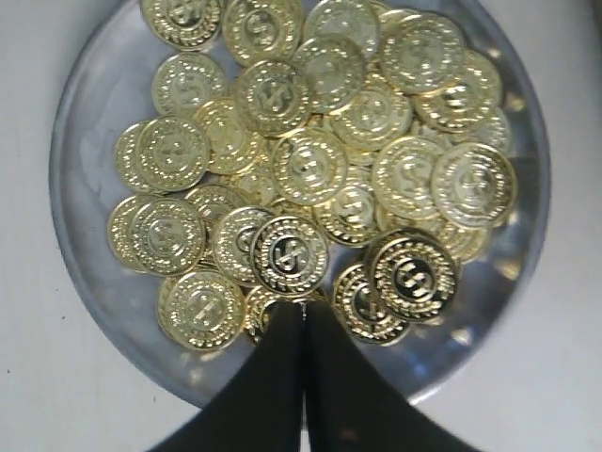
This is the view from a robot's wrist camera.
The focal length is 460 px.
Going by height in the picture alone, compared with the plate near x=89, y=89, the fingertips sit lower.
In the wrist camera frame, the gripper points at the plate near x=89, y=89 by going up.
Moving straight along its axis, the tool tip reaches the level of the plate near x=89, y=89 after 10.8 cm.
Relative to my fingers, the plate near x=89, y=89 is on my left.
